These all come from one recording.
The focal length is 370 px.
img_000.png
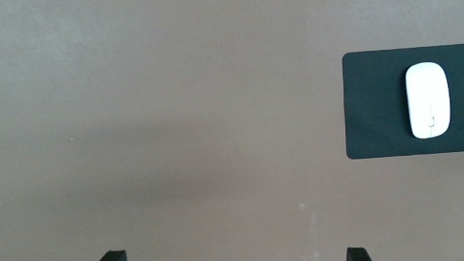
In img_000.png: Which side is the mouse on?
right
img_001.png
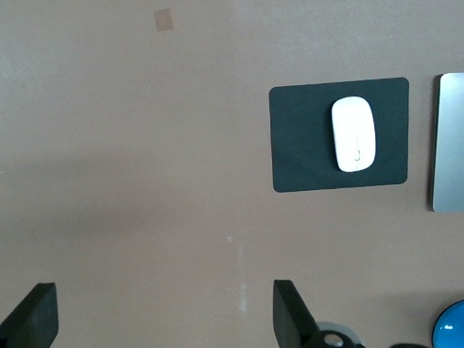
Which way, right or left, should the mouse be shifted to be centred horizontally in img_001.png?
left
